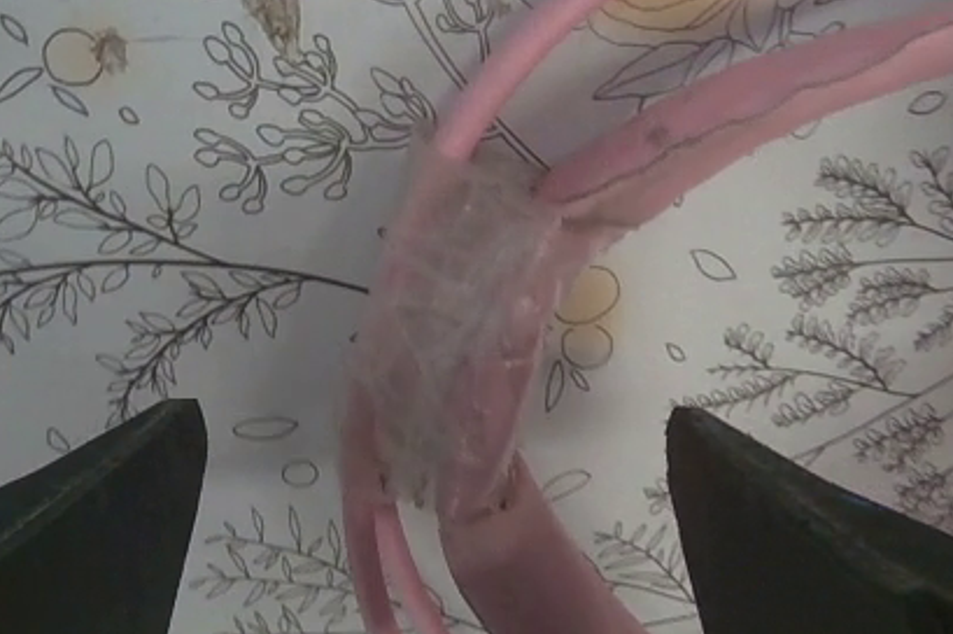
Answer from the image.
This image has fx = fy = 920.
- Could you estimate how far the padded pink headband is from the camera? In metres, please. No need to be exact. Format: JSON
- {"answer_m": 0.12}
